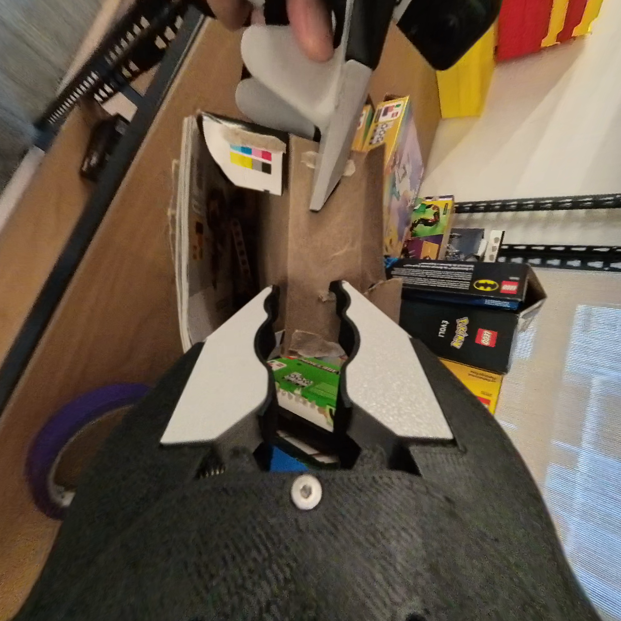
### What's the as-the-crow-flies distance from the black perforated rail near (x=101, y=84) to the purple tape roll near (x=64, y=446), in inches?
around 26.3 inches

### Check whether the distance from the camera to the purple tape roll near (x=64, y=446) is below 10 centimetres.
no

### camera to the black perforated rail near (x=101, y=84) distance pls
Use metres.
around 0.504 metres

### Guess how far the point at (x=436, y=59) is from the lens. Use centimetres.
around 18.2 centimetres

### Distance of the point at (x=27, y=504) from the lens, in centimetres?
around 18.5 centimetres

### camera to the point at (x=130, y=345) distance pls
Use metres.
around 0.220 metres

